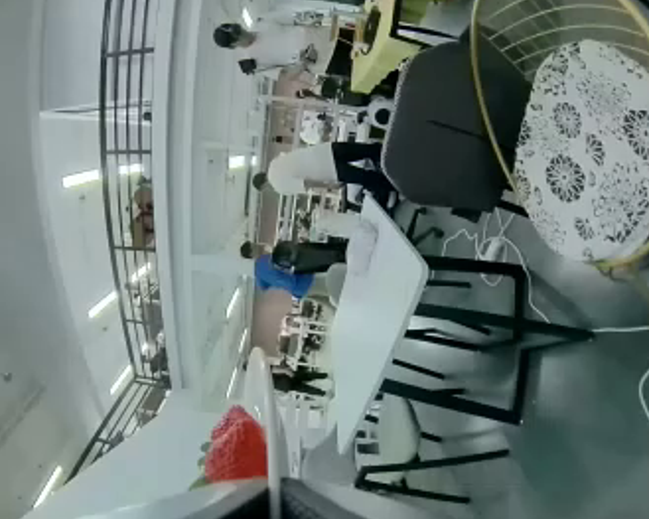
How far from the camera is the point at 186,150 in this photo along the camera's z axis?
11.145ft

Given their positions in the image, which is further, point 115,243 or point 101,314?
point 101,314

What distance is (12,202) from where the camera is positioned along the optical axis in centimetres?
319.3

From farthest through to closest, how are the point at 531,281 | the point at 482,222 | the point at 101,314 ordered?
1. the point at 101,314
2. the point at 482,222
3. the point at 531,281

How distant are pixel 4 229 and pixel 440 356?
5957mm

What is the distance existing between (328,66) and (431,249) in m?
1.651

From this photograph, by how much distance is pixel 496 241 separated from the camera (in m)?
1.478

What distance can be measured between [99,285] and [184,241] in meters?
4.141

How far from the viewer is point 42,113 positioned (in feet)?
11.651

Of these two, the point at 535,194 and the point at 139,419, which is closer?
the point at 535,194

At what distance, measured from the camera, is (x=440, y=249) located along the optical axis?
7.009ft

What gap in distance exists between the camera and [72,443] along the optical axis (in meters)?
4.571

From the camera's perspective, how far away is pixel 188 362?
4.334 m

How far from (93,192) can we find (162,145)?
384.5 cm

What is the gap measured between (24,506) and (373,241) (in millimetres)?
7955

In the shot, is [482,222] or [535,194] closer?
[535,194]

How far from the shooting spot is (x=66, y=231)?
4.764 metres

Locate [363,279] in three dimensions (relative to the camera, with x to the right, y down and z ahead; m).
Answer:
(0.140, 0.067, 1.067)

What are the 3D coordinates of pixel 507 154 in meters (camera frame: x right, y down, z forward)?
(0.521, -0.312, 0.818)

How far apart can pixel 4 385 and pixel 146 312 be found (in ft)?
10.045

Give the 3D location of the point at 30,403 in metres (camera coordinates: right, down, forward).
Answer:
(-5.676, 2.500, 3.636)

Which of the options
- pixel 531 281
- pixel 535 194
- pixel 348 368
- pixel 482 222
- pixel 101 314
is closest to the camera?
pixel 535 194

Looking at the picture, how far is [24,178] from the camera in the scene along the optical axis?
3.221 meters
